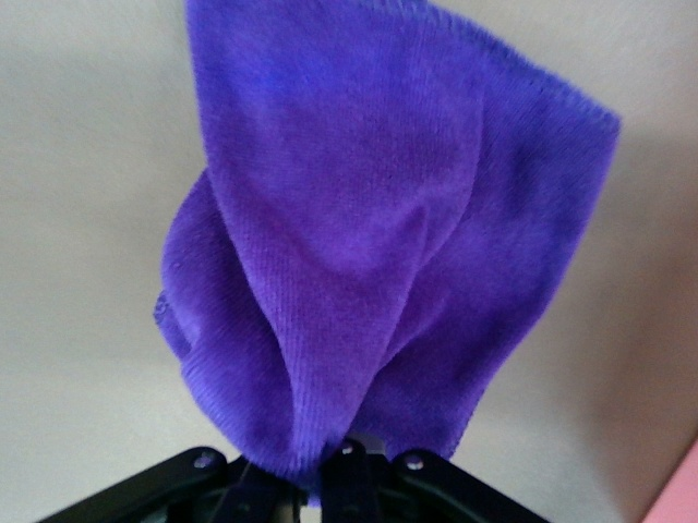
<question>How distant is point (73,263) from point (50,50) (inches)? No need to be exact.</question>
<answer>About 3 in.</answer>
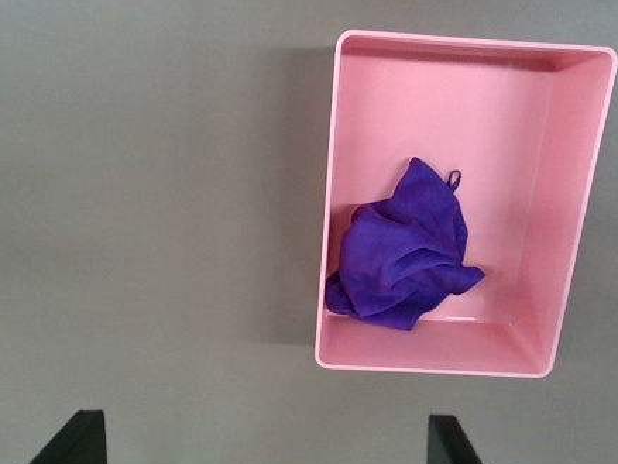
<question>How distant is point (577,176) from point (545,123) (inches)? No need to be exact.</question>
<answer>About 3 in.</answer>
